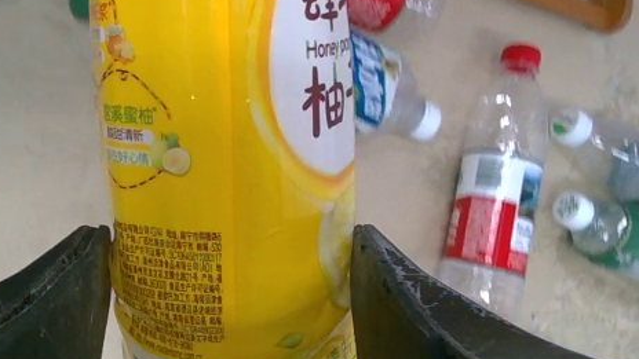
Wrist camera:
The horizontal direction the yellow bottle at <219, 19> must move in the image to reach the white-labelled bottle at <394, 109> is right.
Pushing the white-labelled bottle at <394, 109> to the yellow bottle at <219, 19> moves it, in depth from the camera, closer
